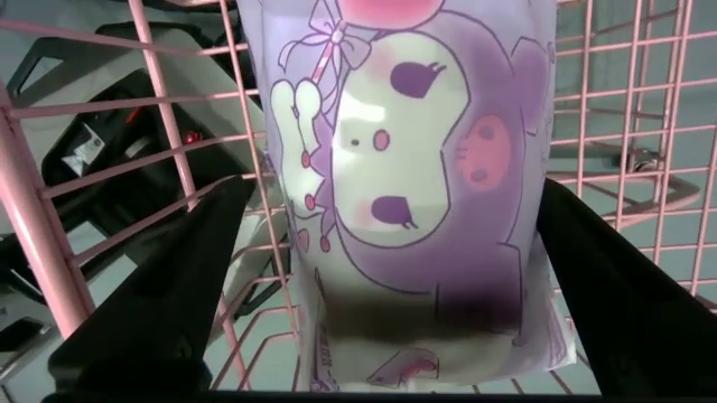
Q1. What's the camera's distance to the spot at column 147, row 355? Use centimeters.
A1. Somewhere near 6.9 centimeters.

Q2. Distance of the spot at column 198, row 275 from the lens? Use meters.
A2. Its depth is about 0.091 meters.

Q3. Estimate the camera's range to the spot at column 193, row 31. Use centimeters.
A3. I'd say 57.0 centimeters.

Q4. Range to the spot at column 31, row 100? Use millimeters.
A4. It's about 628 millimeters away.

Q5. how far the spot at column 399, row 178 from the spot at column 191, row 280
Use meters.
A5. About 0.053 meters, straight-line.

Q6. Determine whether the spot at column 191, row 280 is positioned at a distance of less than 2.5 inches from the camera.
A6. no

